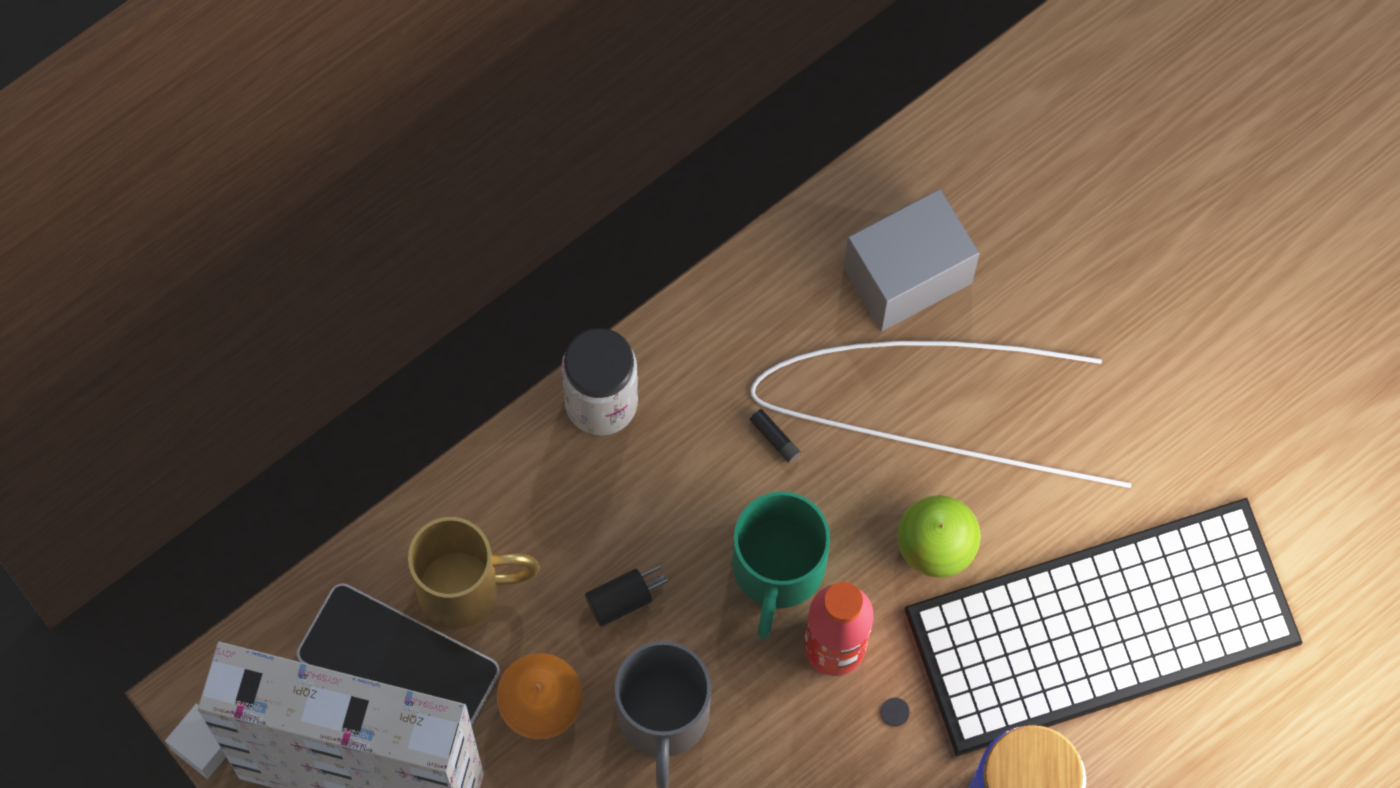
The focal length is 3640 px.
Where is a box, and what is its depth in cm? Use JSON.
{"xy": [910, 259], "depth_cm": 300.7}
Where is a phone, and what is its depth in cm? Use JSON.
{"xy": [395, 650], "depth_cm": 298.2}
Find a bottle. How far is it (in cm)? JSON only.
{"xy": [838, 629], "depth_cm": 286.4}
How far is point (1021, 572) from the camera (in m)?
3.000
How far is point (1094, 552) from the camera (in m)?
3.005
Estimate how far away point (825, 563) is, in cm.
295.6
